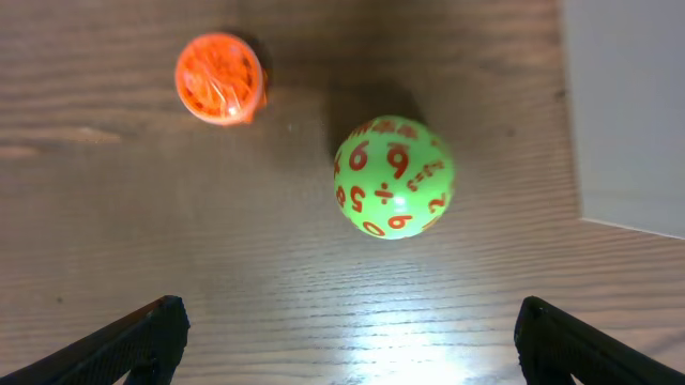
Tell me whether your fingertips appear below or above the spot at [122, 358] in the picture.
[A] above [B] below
A
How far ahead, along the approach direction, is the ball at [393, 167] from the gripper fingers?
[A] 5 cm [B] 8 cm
B
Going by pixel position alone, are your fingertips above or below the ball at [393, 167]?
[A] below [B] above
A
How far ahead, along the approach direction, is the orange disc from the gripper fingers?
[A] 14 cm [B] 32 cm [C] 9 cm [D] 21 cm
A
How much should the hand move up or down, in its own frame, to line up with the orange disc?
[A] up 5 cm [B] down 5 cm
A
